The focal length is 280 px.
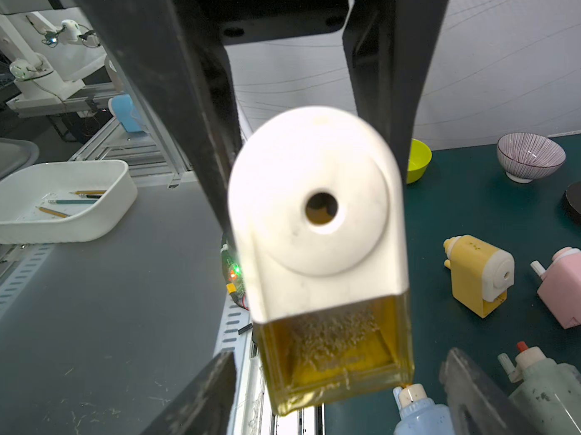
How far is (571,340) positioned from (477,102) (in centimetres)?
43.8

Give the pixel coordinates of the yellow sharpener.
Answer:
(316, 222)

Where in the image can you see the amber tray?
[333,365]

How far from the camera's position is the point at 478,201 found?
48.6 cm

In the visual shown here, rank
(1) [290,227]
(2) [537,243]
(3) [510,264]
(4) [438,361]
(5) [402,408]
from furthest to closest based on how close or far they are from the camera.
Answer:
1. (2) [537,243]
2. (4) [438,361]
3. (3) [510,264]
4. (5) [402,408]
5. (1) [290,227]

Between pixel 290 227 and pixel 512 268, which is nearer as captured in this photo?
pixel 290 227

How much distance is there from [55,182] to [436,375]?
819 millimetres

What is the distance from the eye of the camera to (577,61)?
461 millimetres

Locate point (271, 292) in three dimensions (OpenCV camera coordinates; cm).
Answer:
(-0.4, 1.9, 7.9)

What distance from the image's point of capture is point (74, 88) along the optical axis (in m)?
1.102

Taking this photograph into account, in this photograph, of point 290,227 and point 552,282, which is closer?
point 290,227

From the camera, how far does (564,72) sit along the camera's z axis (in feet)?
1.563

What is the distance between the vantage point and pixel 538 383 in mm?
225

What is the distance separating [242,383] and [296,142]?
35.4 cm

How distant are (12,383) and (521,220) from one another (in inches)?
29.95

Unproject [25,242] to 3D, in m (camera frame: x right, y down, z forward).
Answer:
(-0.464, 0.040, 0.594)

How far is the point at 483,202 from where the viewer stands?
48.1cm

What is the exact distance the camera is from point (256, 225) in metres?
0.072

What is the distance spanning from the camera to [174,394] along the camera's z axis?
1.187 ft
